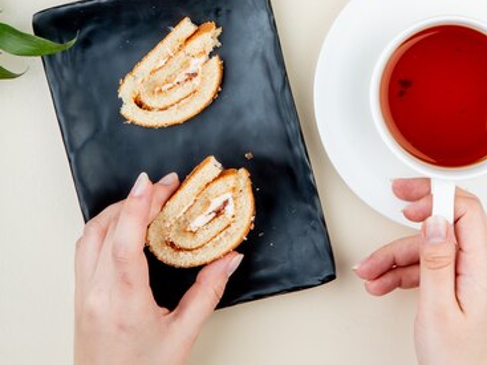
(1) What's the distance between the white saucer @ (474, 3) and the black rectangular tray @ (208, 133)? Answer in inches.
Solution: 7
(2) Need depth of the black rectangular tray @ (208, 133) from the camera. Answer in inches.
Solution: 32
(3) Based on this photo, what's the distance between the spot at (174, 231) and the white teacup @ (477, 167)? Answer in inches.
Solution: 8
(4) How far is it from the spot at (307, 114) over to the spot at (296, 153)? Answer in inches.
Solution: 1
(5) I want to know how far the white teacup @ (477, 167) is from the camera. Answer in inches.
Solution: 28
